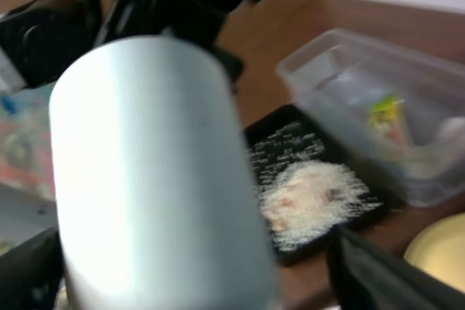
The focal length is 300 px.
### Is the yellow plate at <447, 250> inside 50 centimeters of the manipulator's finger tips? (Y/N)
Y

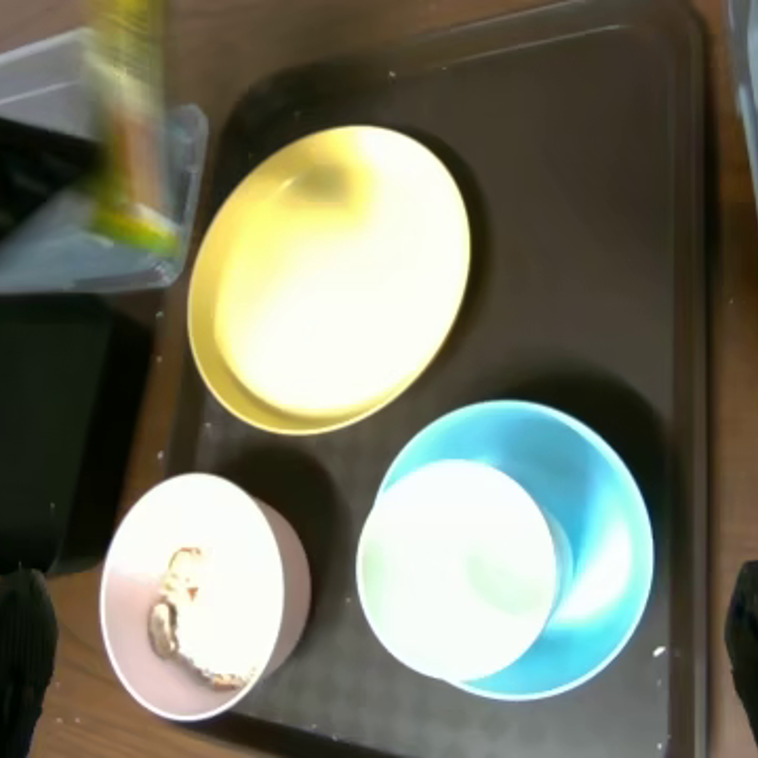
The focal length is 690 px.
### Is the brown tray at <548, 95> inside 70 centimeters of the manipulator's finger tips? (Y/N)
Y

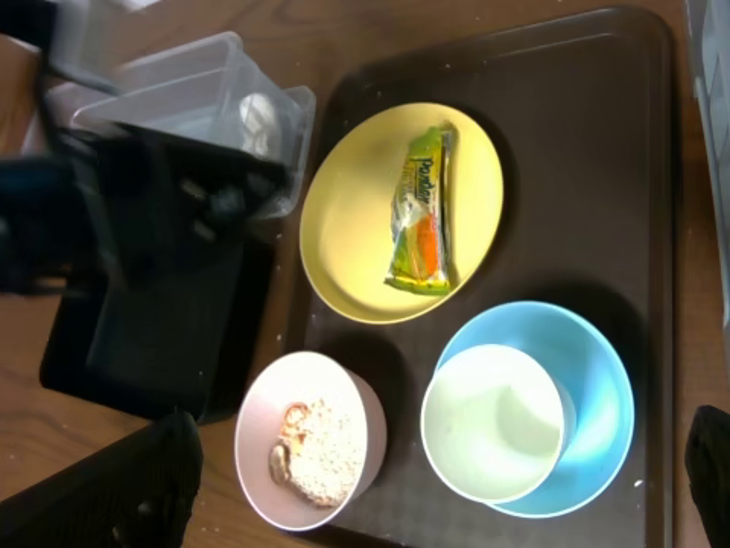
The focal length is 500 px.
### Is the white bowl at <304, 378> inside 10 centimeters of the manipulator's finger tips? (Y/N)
N

